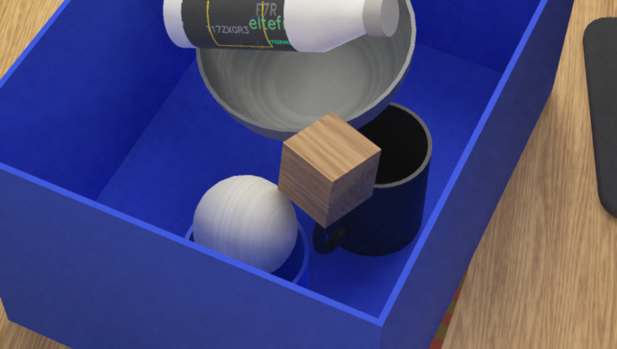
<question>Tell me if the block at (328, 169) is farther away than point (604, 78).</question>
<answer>No</answer>
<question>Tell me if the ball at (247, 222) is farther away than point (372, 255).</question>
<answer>No</answer>
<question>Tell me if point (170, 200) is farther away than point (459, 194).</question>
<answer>Yes</answer>
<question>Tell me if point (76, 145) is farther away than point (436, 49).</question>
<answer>No</answer>
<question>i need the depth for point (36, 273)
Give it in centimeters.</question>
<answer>92.0 cm</answer>
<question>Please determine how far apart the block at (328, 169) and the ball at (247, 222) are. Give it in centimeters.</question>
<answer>6.7 cm</answer>
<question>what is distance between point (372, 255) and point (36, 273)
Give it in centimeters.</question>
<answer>27.0 cm</answer>
